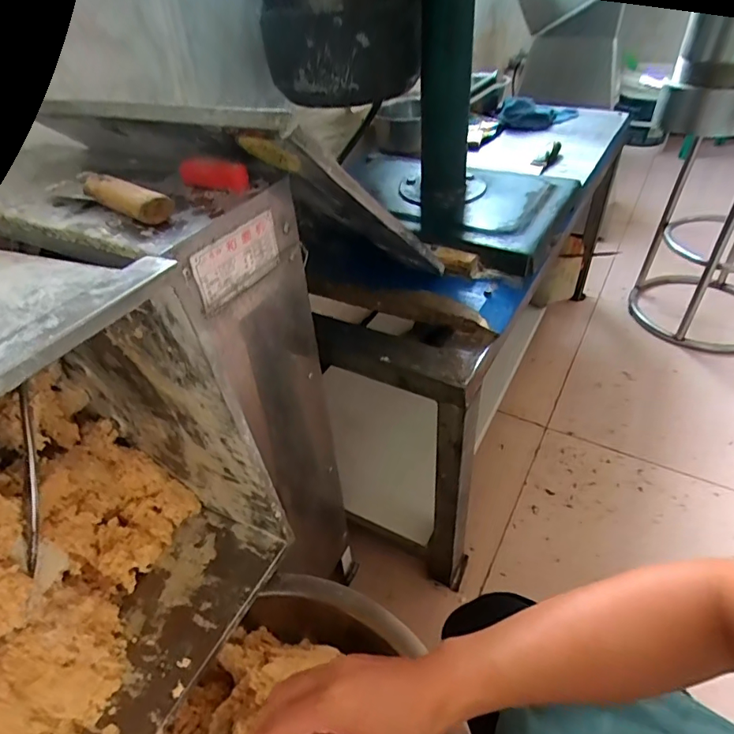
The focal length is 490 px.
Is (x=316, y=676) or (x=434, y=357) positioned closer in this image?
(x=316, y=676)

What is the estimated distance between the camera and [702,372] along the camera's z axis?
1.236 metres

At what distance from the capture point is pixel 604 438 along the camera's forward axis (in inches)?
43.22

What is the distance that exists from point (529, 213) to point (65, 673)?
79.3cm

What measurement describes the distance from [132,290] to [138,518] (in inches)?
12.56

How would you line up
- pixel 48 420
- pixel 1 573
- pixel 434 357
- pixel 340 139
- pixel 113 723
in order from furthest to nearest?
pixel 340 139 > pixel 434 357 > pixel 48 420 > pixel 113 723 > pixel 1 573

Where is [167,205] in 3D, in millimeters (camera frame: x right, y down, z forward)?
(-156, -126, 382)

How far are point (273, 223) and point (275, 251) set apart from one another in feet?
0.086

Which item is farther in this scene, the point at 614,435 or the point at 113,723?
the point at 614,435

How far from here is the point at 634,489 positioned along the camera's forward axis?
3.276ft

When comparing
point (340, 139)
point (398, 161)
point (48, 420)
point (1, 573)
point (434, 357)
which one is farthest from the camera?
point (340, 139)

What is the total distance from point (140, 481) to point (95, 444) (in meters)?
0.061

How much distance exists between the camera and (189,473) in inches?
20.37

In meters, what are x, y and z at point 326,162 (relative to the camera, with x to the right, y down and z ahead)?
(-0.032, -0.162, 0.388)

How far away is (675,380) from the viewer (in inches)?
47.87

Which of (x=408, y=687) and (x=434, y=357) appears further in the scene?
(x=434, y=357)

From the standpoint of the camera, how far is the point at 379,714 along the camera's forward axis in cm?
35.4

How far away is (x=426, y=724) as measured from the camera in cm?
35.2

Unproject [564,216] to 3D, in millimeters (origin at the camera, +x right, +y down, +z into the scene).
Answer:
(325, -247, 804)

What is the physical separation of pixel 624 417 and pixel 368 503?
67.0cm

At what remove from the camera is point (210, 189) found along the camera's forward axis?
43.0cm

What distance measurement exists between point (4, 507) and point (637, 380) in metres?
1.283

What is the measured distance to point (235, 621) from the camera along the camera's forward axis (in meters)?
0.453
